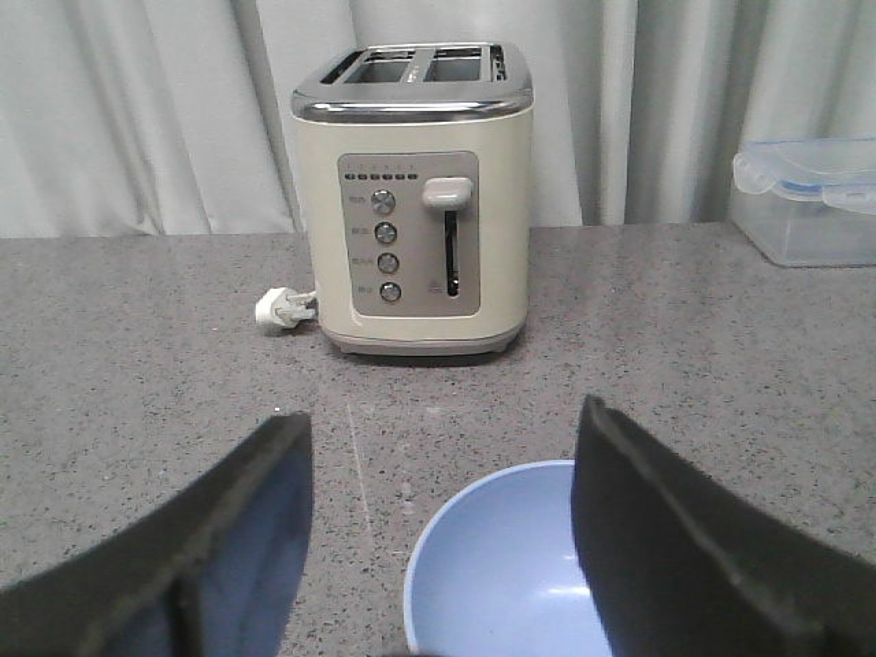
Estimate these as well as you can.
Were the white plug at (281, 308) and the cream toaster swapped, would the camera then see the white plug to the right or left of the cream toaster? Right
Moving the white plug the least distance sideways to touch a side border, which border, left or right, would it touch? Left
